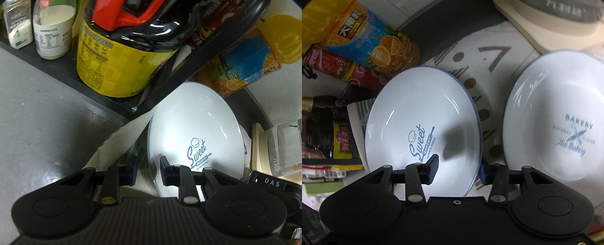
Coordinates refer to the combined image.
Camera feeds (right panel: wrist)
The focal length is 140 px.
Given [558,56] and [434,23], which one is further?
[434,23]

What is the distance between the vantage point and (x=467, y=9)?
7.18 inches

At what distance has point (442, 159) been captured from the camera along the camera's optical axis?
0.18 meters

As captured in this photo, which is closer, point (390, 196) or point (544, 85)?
point (390, 196)

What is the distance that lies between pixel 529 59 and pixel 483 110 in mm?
91

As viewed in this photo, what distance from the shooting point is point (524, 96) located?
128 millimetres

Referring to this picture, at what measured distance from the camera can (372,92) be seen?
249 millimetres

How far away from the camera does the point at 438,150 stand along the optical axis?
185 millimetres

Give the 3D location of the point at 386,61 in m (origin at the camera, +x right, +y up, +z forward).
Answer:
(-0.108, 0.096, 0.177)

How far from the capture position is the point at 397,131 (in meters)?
0.22

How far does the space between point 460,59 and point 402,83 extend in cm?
9.1

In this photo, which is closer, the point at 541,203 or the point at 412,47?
the point at 541,203

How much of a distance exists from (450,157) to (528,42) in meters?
0.19

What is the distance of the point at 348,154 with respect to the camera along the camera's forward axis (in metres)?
0.18

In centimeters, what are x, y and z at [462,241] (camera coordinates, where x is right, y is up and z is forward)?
(0.2, -3.8, 3.4)

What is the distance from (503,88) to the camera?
0.16m

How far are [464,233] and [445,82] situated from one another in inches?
5.92
